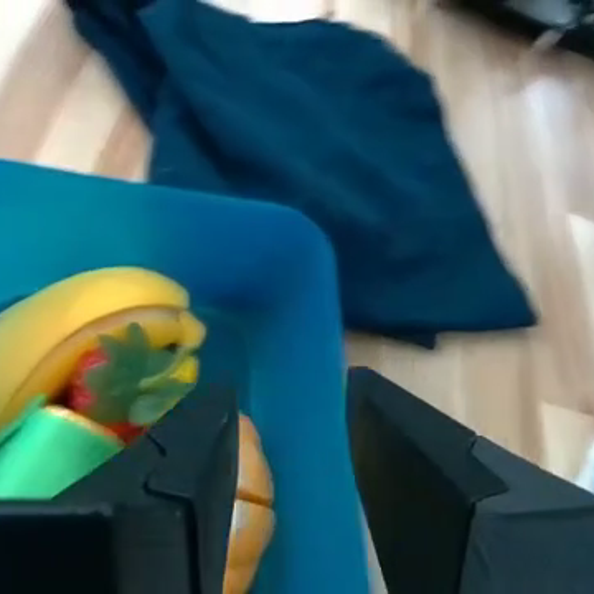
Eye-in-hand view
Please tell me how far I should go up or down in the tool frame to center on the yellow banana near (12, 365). 2.2 cm down
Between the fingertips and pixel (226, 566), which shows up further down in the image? Pixel (226, 566)
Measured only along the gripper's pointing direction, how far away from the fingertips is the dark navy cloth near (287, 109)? About 22.4 cm
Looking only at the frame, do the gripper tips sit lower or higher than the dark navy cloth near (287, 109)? Lower
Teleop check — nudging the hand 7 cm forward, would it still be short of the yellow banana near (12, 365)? No
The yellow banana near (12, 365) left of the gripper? Yes
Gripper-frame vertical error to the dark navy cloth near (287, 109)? 5.5 cm up
